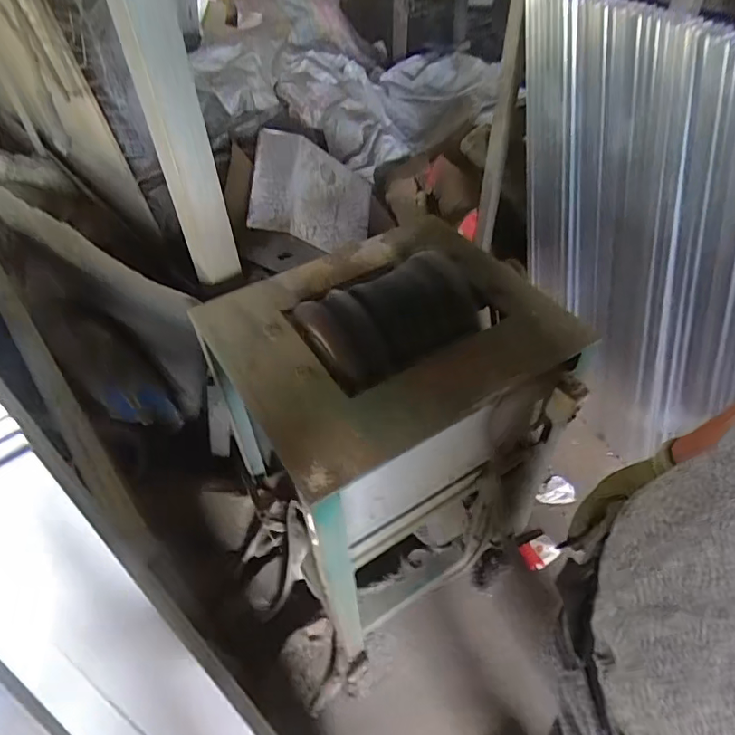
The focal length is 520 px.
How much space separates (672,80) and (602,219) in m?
0.481

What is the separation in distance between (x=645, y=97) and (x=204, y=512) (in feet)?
4.585

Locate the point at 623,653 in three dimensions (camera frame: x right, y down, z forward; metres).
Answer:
(0.158, 0.177, 0.321)

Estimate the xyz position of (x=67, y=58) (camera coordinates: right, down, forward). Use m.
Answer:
(-0.867, -0.893, 1.501)

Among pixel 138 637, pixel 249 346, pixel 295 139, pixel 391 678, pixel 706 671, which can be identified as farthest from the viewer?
pixel 295 139

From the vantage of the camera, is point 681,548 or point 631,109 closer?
point 681,548

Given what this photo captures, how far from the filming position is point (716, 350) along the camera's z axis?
1.251 meters

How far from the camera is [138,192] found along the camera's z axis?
2.011 m

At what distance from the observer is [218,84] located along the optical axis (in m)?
2.029

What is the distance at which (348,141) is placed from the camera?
212.4cm

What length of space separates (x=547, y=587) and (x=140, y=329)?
1.278 meters

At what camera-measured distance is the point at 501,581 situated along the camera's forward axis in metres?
1.328

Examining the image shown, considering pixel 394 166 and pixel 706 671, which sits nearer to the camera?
pixel 706 671

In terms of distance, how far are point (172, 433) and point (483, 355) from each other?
1018 mm

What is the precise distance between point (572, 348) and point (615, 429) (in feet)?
2.651

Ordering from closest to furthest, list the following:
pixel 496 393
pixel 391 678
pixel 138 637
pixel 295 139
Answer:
pixel 138 637
pixel 496 393
pixel 391 678
pixel 295 139

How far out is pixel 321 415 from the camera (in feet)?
2.619

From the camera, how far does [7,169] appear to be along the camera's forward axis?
6.801 feet

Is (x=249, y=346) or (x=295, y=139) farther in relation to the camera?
(x=295, y=139)

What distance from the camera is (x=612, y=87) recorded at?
1281 millimetres

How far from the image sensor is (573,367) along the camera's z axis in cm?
89.1

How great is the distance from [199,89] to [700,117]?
1.785 meters

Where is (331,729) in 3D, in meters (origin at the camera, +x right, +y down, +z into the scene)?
(-0.078, 0.791, 1.137)
